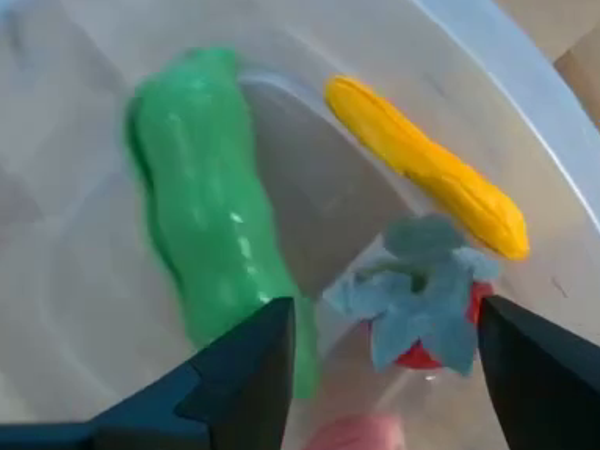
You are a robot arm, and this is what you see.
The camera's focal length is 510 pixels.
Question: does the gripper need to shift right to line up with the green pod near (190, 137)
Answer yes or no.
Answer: No

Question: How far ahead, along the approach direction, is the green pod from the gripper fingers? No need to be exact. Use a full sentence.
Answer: The forward distance from the fingertips along the gripper's pointing direction to the green pod is 18 mm.

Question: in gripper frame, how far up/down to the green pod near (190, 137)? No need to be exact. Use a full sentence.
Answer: For the arm to point straight at the green pod near (190, 137), its up/down shift in the gripper's frame is 36 mm up.

